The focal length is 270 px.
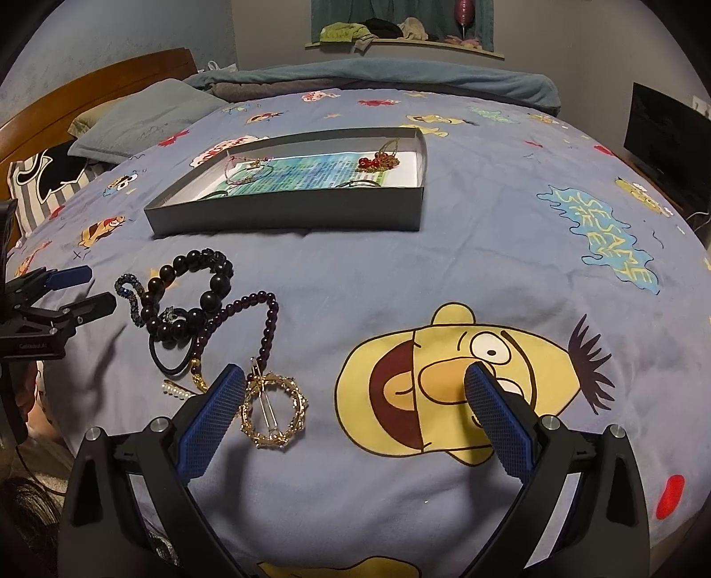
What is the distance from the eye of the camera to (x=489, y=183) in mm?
250

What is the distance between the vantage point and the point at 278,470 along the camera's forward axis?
0.355ft

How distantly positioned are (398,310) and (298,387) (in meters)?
0.067

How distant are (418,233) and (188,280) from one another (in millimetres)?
181

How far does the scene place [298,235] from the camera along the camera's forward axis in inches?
8.06

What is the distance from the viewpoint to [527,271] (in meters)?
0.147

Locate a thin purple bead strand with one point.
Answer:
[256, 320]

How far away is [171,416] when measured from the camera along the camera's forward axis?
0.418 ft

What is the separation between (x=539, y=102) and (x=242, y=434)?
54.45 inches

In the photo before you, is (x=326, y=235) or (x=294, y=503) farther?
(x=326, y=235)

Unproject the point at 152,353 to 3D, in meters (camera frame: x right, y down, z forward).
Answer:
(-0.141, 0.044, 0.153)

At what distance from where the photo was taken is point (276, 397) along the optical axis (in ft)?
0.430

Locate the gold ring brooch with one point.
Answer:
(274, 416)

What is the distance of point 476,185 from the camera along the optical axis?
24.7cm

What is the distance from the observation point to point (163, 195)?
0.860ft

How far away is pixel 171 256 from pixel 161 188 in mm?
261

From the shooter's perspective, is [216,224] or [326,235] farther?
[216,224]

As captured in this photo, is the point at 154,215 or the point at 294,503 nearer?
the point at 294,503

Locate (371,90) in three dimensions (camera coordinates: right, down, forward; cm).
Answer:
(8.1, -82.3, 89.9)
